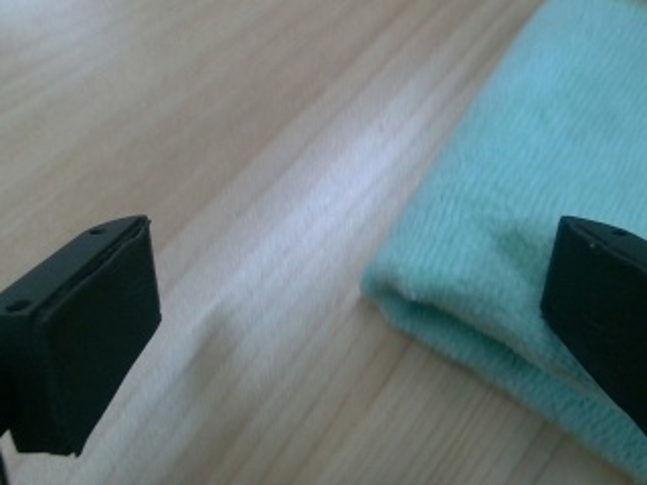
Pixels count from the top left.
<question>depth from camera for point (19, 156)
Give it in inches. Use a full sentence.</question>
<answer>The depth of point (19, 156) is 5.7 inches.</answer>
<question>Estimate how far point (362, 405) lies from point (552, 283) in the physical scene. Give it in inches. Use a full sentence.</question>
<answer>Taking depth into account, point (552, 283) and point (362, 405) are 2.3 inches apart.</answer>
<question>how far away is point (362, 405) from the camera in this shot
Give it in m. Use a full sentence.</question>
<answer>In this image, the depth of point (362, 405) is roughly 0.120 metres.</answer>
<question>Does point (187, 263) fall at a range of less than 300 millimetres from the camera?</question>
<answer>Yes.</answer>
